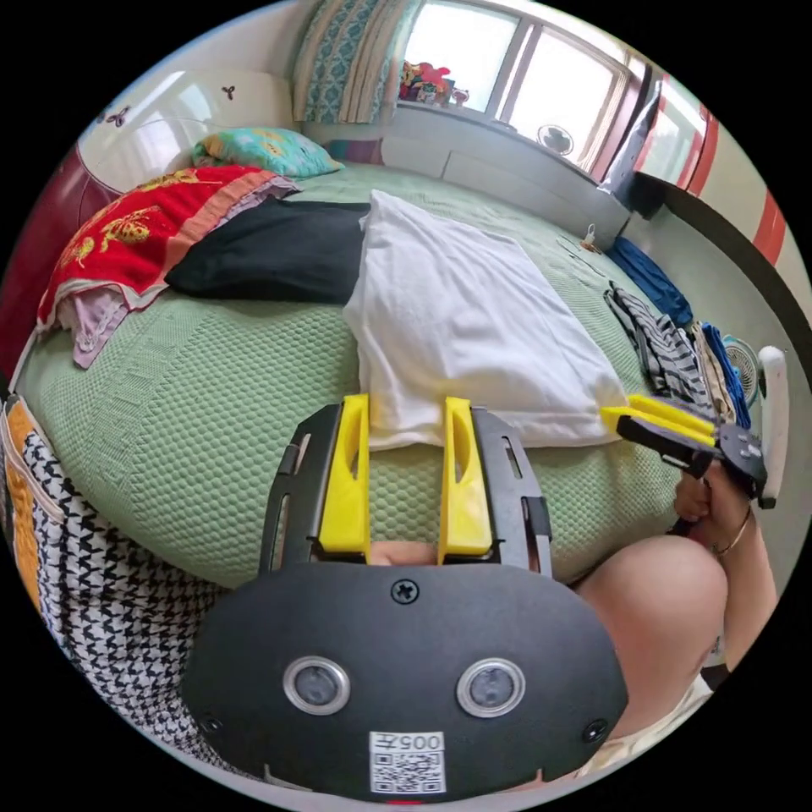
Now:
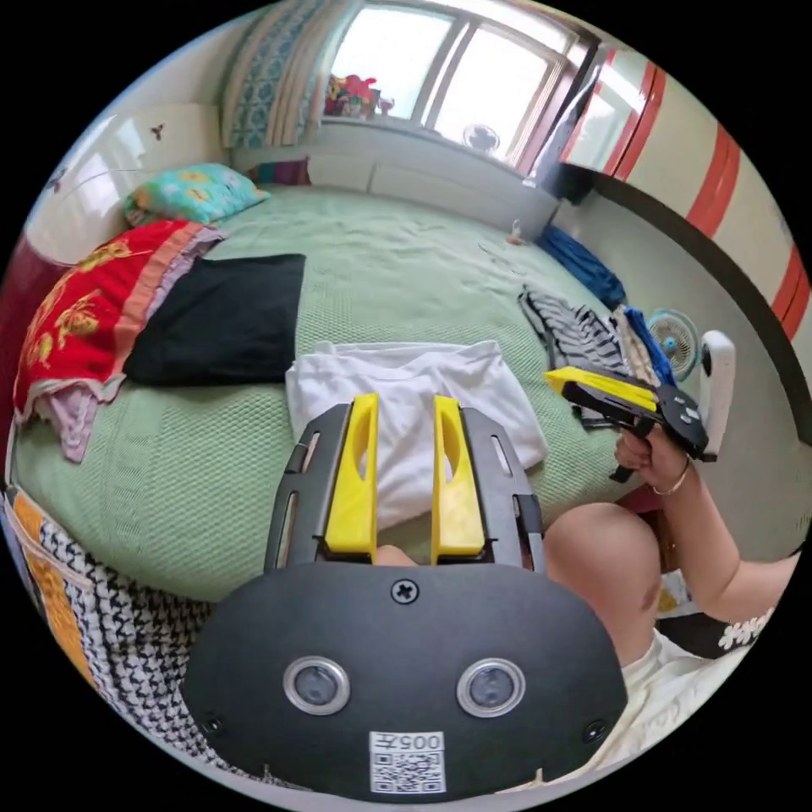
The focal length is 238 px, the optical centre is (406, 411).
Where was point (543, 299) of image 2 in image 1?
[630, 298]
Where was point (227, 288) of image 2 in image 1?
[301, 219]
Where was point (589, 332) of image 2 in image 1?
[671, 342]
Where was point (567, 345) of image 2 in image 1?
[658, 347]
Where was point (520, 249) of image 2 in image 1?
[594, 255]
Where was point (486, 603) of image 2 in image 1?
on the gripper
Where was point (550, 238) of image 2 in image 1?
[620, 250]
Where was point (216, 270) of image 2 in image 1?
[290, 207]
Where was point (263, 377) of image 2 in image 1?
[337, 295]
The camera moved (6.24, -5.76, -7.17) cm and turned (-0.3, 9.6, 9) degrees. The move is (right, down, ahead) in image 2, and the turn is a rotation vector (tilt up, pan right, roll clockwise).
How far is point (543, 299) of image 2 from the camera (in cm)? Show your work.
In image 1: (630, 298)
Lens distortion: too large to triangulate
Estimated depth ≈ 55.3 cm
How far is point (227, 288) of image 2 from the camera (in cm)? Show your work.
In image 1: (301, 219)
Lens distortion: too large to triangulate
Estimated depth ≈ 33.1 cm
